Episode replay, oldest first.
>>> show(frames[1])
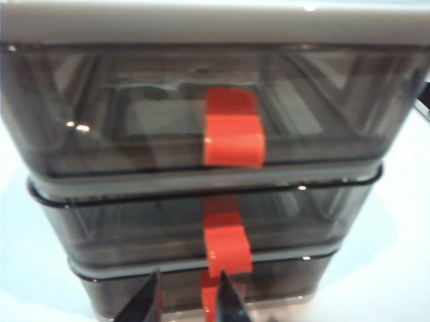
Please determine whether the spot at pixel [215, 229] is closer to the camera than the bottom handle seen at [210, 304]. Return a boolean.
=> True
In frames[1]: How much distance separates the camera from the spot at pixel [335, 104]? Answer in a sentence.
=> The z-distance from the camera to the spot at pixel [335, 104] is 3.9 inches.
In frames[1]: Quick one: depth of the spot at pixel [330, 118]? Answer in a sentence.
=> Seen from the camera, the spot at pixel [330, 118] lies at a depth of 4.1 inches.
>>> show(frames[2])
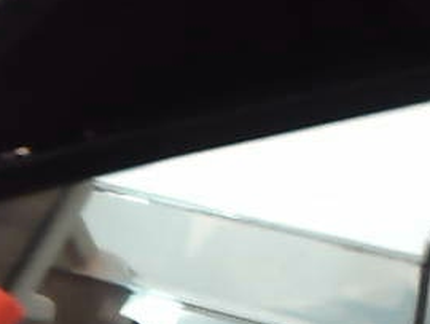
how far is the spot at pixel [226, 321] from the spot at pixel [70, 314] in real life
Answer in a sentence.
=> A straight line from the spot at pixel [70, 314] to the spot at pixel [226, 321] would be 2.9 inches long.
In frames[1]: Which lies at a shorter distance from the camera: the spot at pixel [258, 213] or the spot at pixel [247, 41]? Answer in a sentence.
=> Measured from the camera, the closer of the spot at pixel [258, 213] and the spot at pixel [247, 41] is the spot at pixel [247, 41].
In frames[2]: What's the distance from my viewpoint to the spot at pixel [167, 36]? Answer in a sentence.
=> The estimated depth of the spot at pixel [167, 36] from the camera is 4.2 inches.
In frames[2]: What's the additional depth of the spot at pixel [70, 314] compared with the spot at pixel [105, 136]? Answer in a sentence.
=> The front-to-back separation from the spot at pixel [105, 136] back to the spot at pixel [70, 314] is 4.2 inches.
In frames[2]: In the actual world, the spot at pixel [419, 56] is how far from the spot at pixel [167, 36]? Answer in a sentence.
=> Measured point to point, the spot at pixel [419, 56] and the spot at pixel [167, 36] are 1.4 inches apart.
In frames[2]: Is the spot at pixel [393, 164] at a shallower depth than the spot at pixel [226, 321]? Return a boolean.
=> False
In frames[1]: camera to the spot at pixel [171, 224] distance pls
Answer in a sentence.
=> The camera sees the spot at pixel [171, 224] at a depth of 5.0 inches.
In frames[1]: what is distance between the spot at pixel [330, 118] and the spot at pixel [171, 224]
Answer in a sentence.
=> Measured in 3D, the distance from the spot at pixel [330, 118] to the spot at pixel [171, 224] is 2.9 inches.
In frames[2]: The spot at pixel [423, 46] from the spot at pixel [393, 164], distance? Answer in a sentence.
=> Measured point to point, the spot at pixel [423, 46] and the spot at pixel [393, 164] are 8.6 inches apart.
